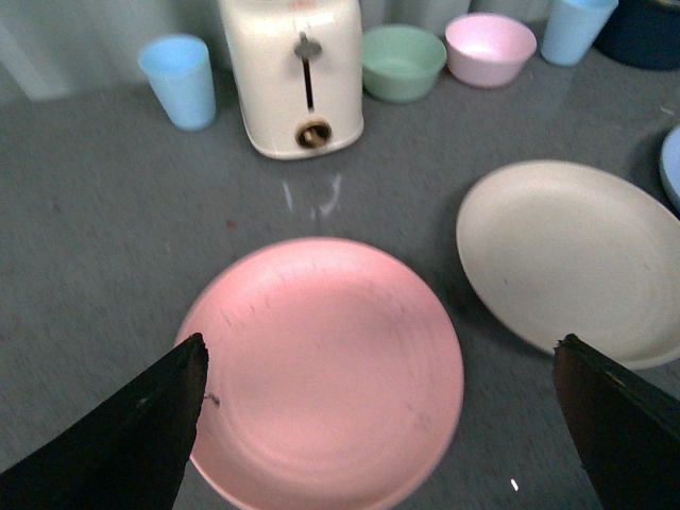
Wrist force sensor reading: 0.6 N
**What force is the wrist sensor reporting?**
0.6 N

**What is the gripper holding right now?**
The gripper isn't holding anything; its jaws are open above the plates.

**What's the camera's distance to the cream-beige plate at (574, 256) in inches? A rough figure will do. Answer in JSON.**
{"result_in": 16}

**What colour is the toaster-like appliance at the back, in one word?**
Cream

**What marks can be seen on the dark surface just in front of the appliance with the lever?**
There are a few pale, whitish streaks on the surface there.

